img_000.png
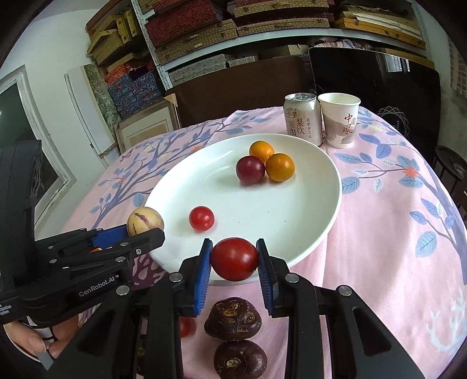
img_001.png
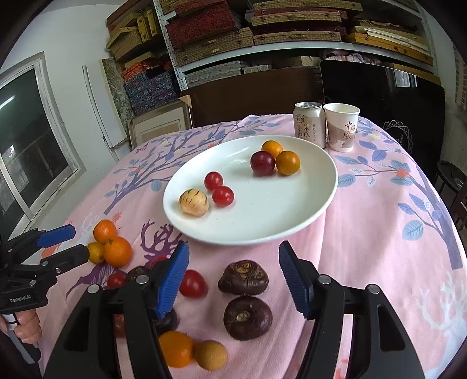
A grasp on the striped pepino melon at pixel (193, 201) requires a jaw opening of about 4.1 cm.
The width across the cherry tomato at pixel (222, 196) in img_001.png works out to 2.8 cm.
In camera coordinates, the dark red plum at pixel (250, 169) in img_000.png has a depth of 22.5 cm.
